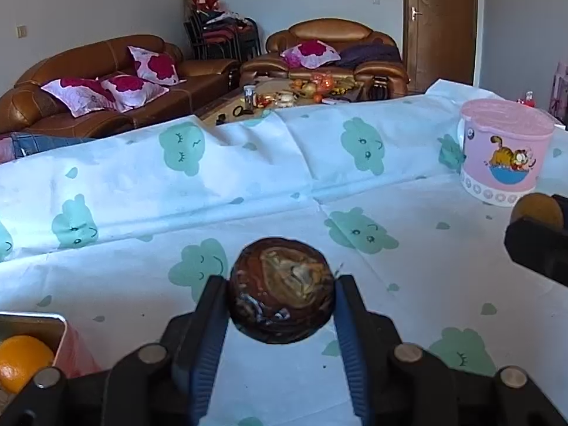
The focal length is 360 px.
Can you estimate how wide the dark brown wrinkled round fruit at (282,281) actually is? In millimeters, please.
I'd say 32mm.
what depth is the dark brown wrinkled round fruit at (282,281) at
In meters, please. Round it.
About 0.11m.
